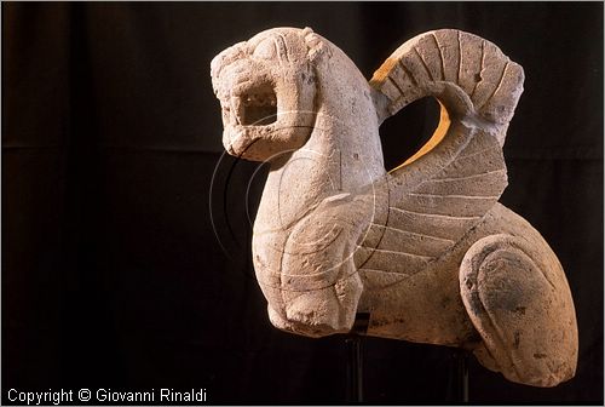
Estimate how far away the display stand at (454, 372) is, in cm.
194.5
